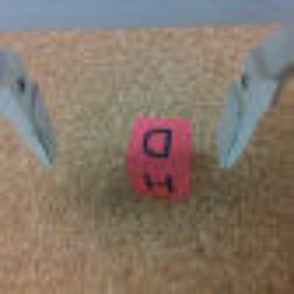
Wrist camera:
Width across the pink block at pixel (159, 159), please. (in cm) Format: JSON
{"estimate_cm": 3.4}
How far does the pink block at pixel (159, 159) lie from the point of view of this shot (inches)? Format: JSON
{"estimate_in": 8.2}
